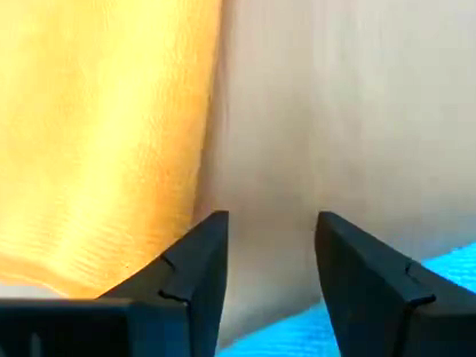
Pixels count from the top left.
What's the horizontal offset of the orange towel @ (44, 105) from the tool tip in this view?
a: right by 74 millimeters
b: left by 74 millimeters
b: left by 74 millimeters

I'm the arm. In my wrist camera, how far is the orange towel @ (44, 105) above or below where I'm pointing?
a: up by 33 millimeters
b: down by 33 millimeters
a: up by 33 millimeters

